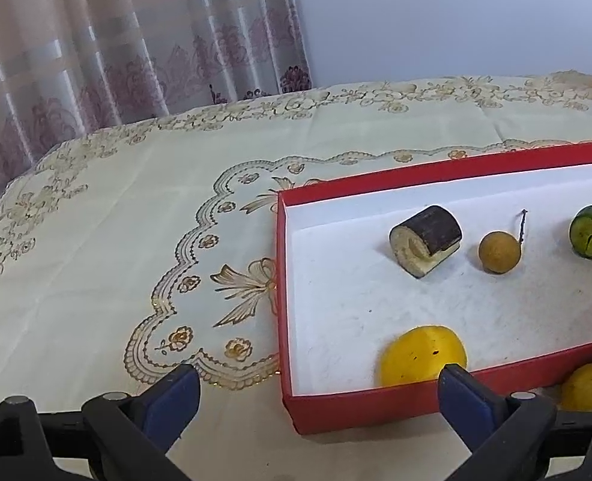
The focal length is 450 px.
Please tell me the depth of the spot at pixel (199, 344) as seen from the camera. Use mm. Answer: 276
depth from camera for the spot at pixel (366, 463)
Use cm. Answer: 19.0
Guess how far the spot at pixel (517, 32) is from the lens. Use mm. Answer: 1027
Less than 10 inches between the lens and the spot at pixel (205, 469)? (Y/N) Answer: Y
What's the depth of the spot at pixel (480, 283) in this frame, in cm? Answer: 26.6
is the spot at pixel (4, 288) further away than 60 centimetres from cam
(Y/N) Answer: N
